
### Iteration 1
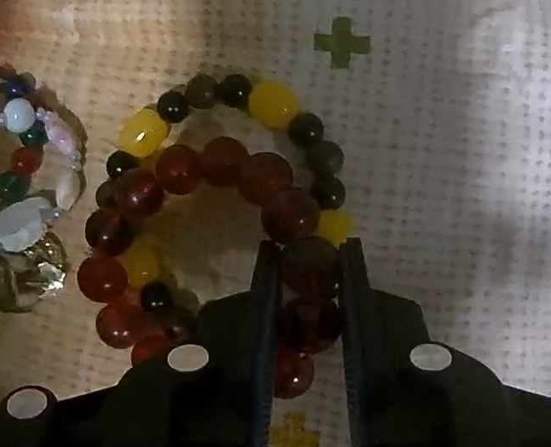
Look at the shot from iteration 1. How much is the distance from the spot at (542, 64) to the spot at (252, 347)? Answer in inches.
5
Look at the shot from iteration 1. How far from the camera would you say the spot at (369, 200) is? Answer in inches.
5

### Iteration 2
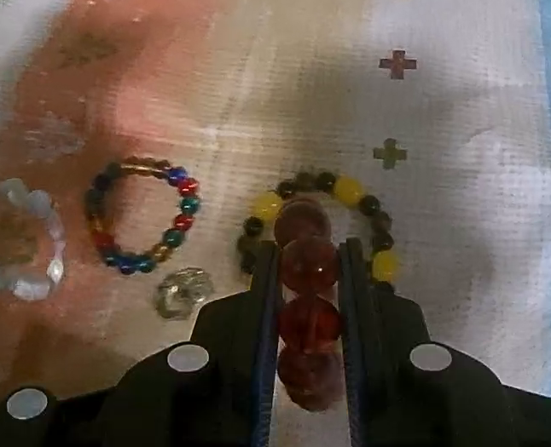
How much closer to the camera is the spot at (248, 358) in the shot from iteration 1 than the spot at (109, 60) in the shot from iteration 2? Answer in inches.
9

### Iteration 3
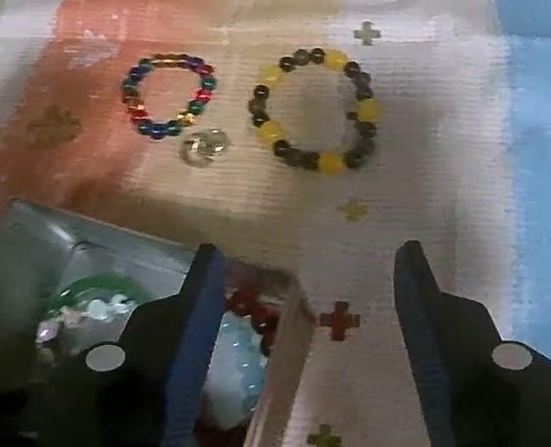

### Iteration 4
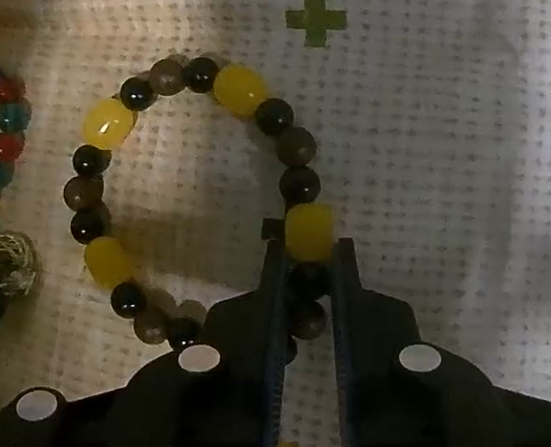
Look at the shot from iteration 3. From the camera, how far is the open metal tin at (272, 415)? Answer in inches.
8
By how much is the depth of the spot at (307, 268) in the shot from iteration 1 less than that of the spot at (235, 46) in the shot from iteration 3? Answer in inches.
8
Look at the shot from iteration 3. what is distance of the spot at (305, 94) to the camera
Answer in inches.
12
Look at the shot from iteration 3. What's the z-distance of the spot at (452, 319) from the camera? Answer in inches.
4
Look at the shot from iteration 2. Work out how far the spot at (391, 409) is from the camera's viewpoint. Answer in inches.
3
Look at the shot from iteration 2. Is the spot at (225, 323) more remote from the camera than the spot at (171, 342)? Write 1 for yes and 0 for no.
0
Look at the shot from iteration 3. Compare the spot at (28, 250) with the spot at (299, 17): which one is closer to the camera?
spot at (28, 250)
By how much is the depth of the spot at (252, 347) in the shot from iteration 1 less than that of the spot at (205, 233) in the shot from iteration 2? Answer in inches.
7
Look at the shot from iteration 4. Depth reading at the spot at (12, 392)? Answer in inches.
5
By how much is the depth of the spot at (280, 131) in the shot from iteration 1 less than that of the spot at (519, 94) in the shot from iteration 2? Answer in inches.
4
